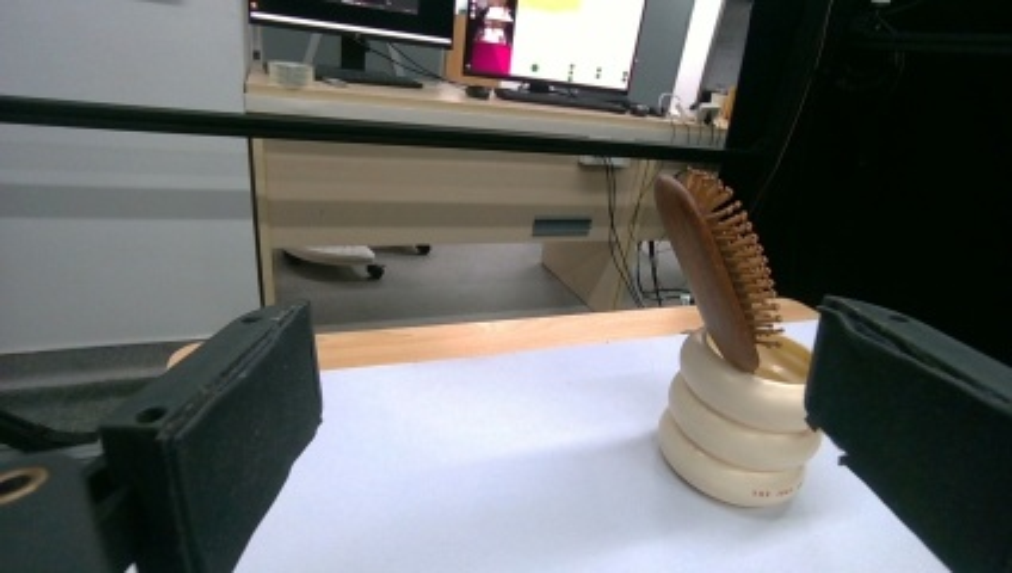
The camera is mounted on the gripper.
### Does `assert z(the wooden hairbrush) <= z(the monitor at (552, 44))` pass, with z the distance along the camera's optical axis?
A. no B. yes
B

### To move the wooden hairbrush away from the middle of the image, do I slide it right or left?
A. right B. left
A

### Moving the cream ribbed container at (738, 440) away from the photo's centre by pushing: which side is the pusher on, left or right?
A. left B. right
A

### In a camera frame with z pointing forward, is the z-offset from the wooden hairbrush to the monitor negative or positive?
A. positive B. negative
A

